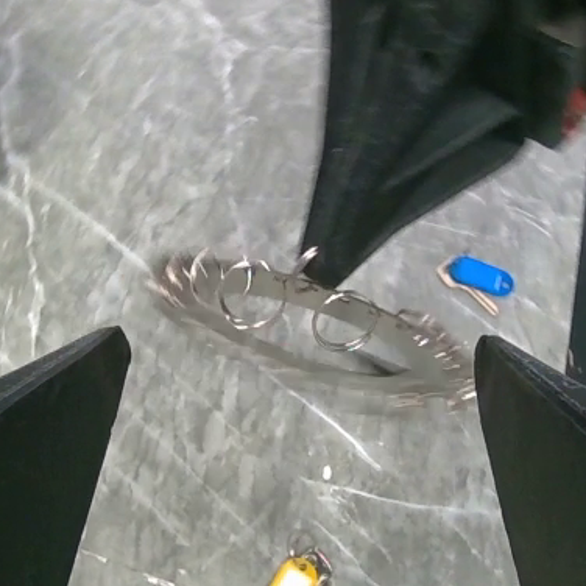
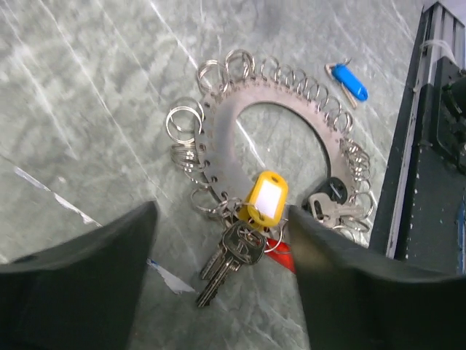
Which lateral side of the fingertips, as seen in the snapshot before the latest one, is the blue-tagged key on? right
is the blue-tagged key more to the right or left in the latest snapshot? right
